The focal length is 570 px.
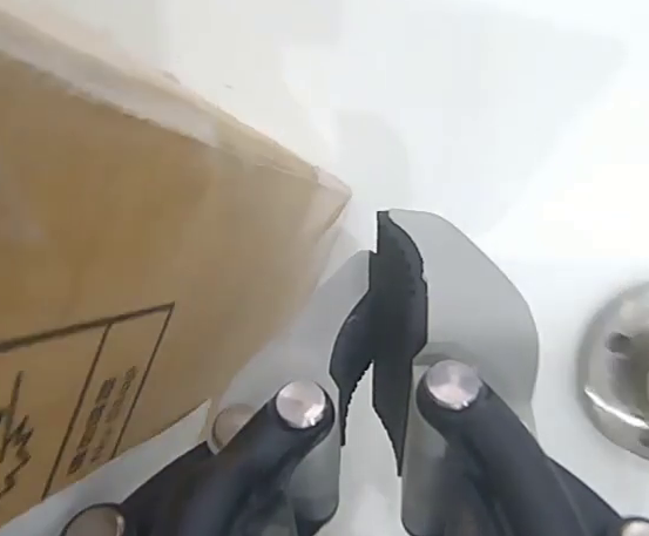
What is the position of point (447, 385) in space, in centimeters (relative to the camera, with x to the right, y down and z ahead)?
(1.8, 1.8, 8.5)

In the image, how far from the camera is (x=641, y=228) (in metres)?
0.163

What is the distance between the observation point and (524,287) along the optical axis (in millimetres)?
172

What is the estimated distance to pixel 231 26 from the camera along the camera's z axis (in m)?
0.185

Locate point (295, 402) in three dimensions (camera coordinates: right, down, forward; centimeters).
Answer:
(-0.5, 2.1, 8.7)

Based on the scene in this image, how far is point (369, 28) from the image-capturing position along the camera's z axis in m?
0.178

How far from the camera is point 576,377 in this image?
0.170 m

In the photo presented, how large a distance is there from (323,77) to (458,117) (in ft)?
0.149

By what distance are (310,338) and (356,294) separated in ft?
0.057

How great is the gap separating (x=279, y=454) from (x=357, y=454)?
4.45 inches

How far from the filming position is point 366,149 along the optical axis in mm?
181

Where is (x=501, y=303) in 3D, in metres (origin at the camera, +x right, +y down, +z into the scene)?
(0.031, 0.007, 0.099)

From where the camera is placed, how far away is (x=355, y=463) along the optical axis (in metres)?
0.189

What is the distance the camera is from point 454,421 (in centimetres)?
8.1

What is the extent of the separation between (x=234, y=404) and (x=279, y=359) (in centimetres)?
1.2

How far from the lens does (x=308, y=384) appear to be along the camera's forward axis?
0.295 feet
